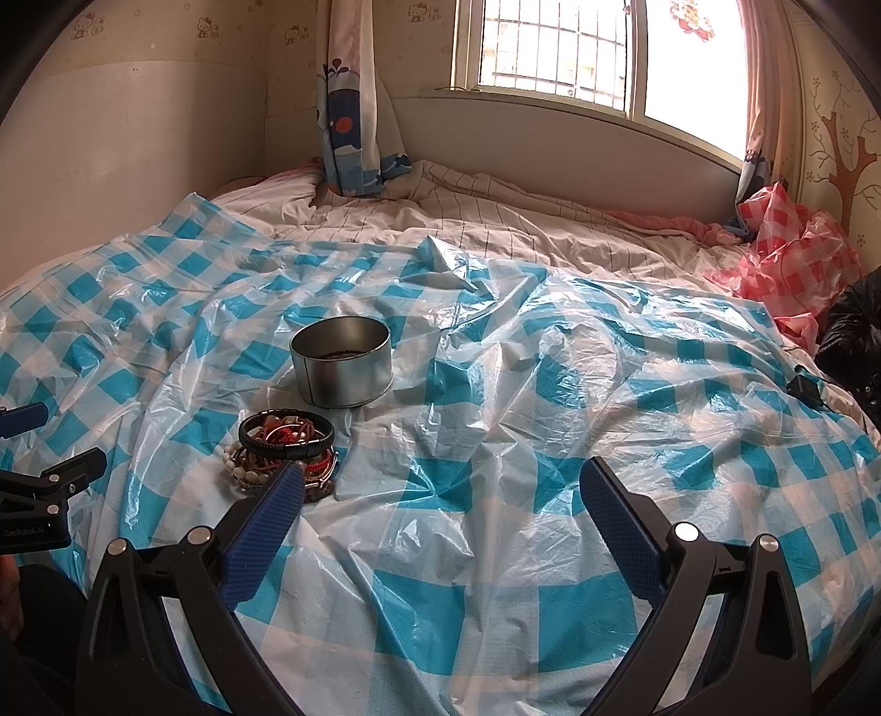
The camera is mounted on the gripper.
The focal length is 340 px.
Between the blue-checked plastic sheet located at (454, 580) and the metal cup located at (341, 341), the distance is 0.272 metres.
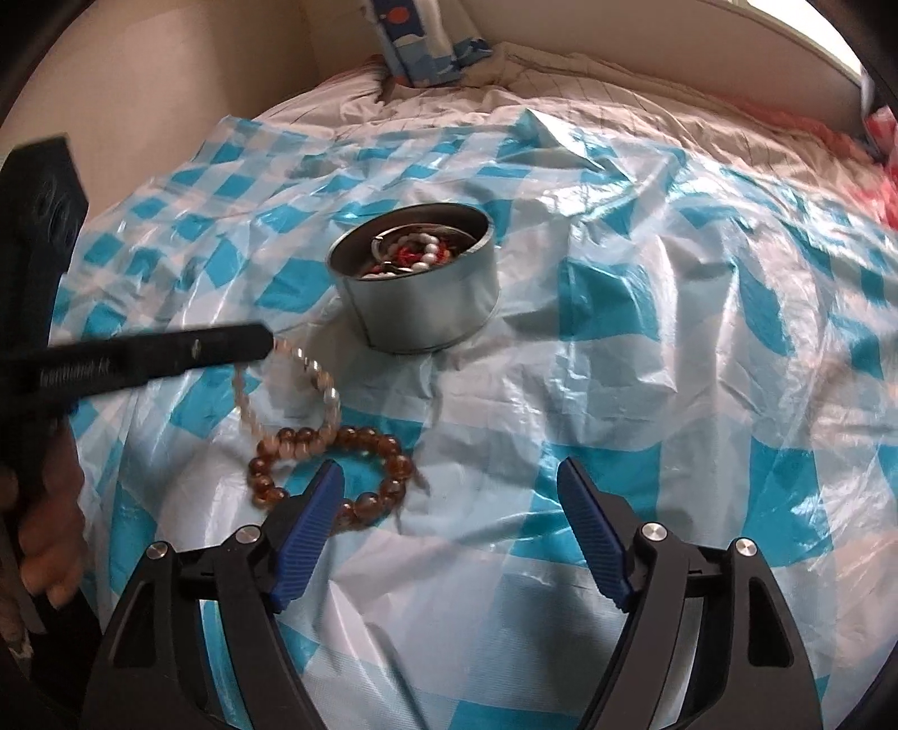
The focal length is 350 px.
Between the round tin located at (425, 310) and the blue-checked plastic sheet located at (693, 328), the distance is 0.139 metres.
